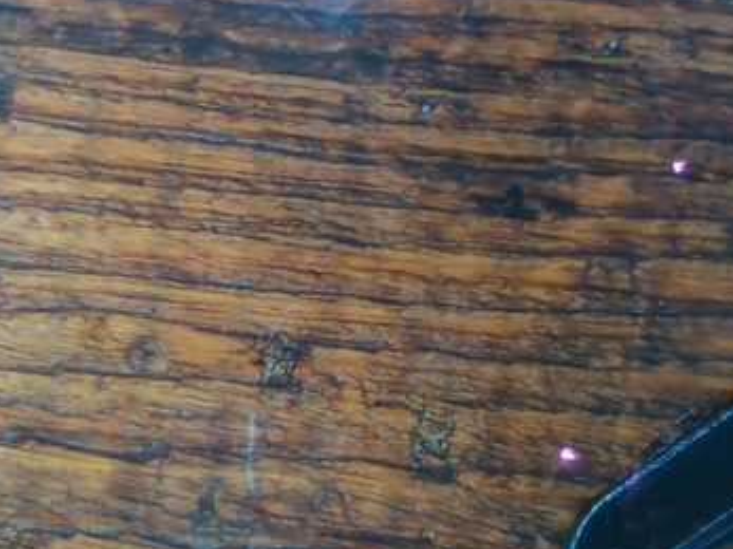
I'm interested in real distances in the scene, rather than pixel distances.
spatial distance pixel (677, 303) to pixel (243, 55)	219 mm
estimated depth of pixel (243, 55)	420 mm
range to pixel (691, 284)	431 mm
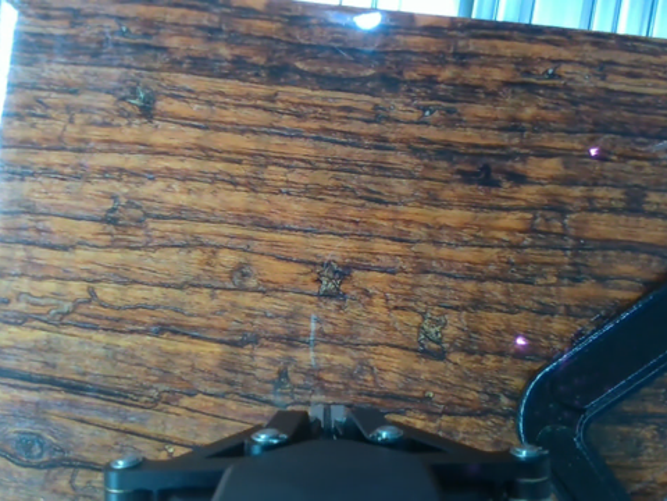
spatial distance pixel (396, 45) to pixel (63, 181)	242 mm
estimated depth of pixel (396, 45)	416 mm
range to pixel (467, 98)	416 mm
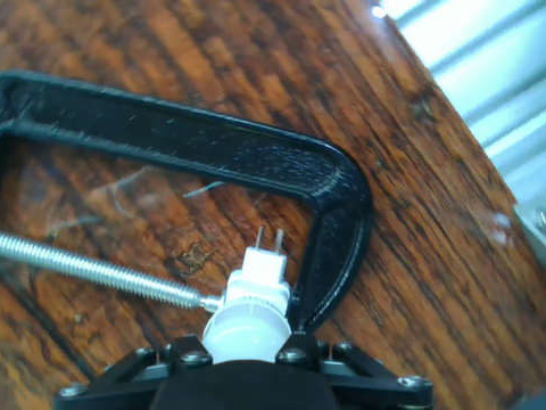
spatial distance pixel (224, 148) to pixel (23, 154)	145 mm
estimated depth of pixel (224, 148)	346 mm
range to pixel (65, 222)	364 mm
